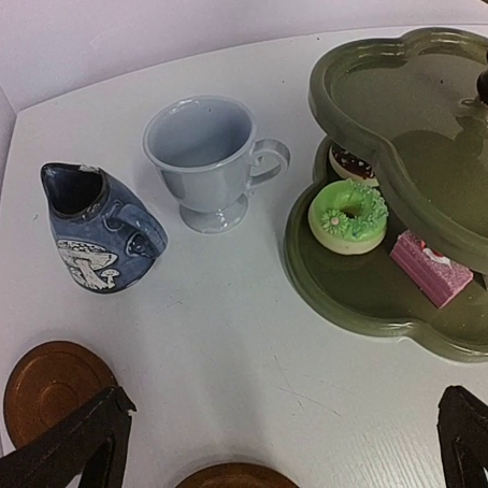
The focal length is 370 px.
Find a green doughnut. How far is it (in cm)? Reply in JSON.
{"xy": [347, 213], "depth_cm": 31.9}
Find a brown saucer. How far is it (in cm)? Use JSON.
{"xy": [58, 374], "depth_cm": 23.5}
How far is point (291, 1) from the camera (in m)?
0.50
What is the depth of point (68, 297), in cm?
28.2
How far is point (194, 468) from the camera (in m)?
0.21
